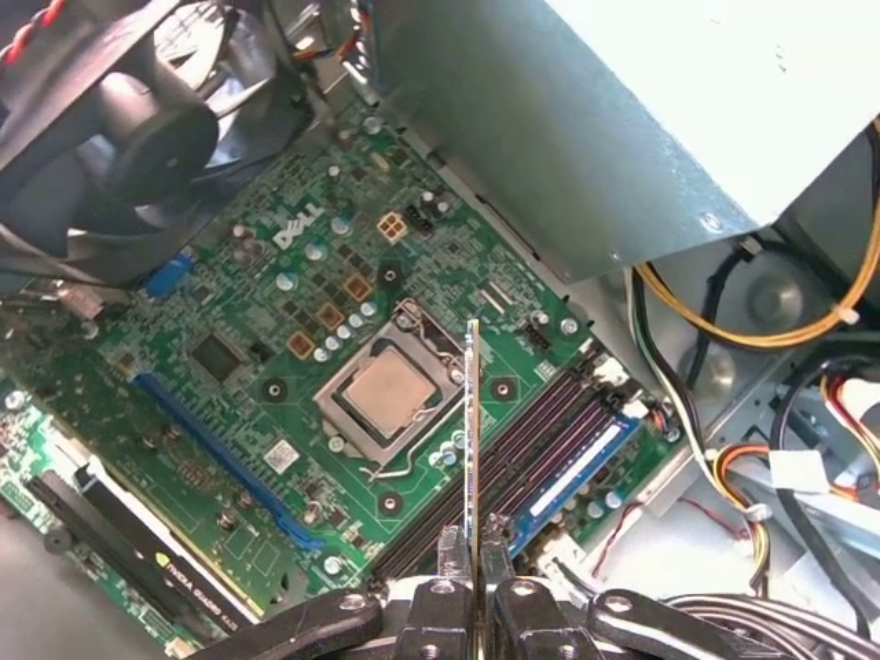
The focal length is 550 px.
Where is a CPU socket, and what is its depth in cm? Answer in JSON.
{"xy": [392, 392], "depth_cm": 25.0}
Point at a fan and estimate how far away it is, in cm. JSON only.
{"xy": [135, 106], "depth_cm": 13.5}
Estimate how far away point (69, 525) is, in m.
0.24
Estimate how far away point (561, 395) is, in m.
0.26
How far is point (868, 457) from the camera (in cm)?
24.8
